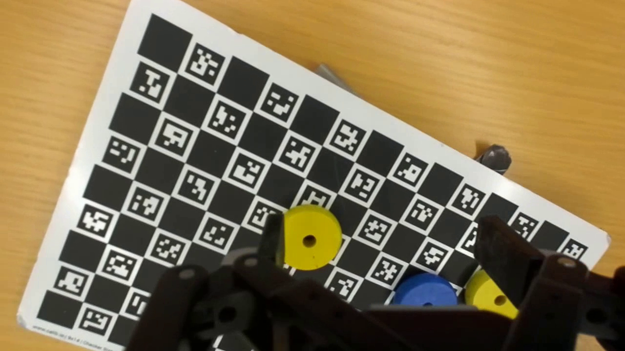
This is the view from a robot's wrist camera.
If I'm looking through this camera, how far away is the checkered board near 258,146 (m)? 0.188
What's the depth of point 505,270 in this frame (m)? 0.135
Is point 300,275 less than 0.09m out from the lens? no
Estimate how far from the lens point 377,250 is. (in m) 0.210
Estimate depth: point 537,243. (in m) 0.218
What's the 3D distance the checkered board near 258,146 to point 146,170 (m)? 0.059
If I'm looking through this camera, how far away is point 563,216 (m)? 0.214
